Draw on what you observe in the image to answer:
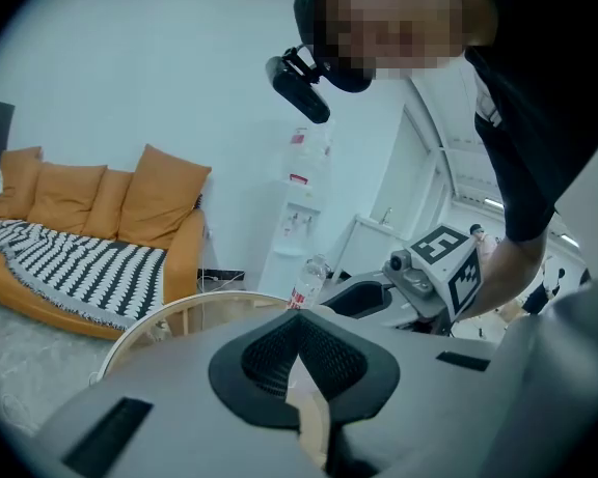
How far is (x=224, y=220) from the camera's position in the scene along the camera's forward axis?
1046mm

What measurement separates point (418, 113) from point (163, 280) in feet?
10.60

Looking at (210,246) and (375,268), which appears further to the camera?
(375,268)

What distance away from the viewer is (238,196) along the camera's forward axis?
103.4 cm

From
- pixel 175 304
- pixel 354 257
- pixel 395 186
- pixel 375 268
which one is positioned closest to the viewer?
pixel 175 304

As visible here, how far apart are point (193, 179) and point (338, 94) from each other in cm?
139.5

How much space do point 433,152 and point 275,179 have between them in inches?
129.01

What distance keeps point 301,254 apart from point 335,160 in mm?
926

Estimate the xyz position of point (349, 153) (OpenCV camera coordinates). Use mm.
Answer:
(491, -828, 1366)

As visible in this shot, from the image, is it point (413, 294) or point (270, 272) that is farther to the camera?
point (270, 272)

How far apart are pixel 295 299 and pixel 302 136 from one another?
0.93 metres

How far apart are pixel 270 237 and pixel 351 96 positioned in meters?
1.52

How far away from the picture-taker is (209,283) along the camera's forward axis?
109.6cm

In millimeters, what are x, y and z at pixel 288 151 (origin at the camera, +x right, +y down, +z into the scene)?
(-71, -577, 946)

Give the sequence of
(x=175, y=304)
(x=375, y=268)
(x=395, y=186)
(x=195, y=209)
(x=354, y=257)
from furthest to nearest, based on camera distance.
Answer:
(x=395, y=186)
(x=354, y=257)
(x=375, y=268)
(x=195, y=209)
(x=175, y=304)

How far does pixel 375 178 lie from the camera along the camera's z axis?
1.67 m

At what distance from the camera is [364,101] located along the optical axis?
121.3cm

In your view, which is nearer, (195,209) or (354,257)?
(195,209)

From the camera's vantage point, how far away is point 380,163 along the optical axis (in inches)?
63.99

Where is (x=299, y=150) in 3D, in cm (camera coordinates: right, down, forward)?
(0.4, -55.2, 89.5)

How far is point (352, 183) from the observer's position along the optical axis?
1.51 metres

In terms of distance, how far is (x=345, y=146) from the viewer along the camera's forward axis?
1.31 m

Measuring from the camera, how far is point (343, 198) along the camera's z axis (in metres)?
1.52
